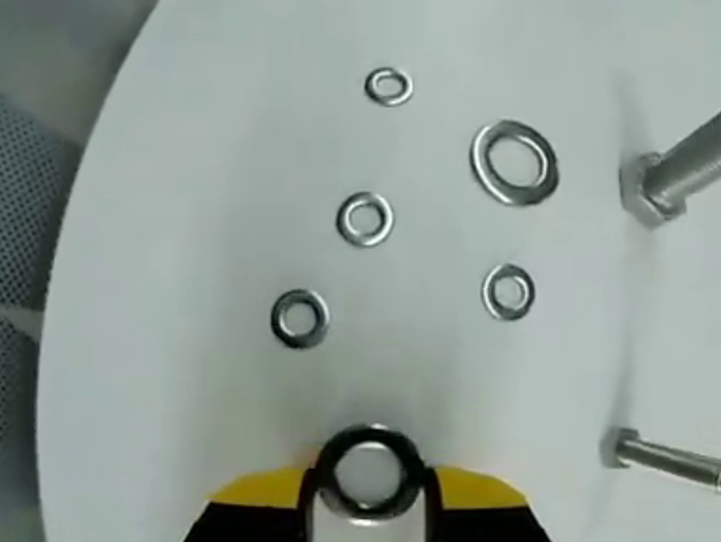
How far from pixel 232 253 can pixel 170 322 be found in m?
0.034

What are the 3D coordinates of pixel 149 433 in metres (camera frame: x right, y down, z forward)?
(-0.077, 0.059, 0.123)

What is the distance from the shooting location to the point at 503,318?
0.129 metres

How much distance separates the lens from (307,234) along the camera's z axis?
13.7 centimetres

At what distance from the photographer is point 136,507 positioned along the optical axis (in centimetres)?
11.7

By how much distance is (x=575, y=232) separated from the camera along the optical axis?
0.445 ft

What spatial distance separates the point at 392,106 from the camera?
0.147 metres

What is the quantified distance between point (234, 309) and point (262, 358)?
0.064 feet

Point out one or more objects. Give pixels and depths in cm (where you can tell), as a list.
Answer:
- small upright bolt (669,462): 8.5 cm
- large upright bolt (697,160)

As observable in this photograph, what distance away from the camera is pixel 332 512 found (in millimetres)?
117

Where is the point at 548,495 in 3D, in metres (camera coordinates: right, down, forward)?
(0.069, 0.080, 0.116)

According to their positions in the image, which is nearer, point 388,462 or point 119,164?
point 388,462

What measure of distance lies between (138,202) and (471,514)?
0.156 meters

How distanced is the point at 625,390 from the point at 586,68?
147 mm

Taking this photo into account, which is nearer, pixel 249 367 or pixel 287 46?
pixel 249 367

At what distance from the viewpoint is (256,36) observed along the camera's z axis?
15.7 centimetres

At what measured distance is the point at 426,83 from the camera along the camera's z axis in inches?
5.87
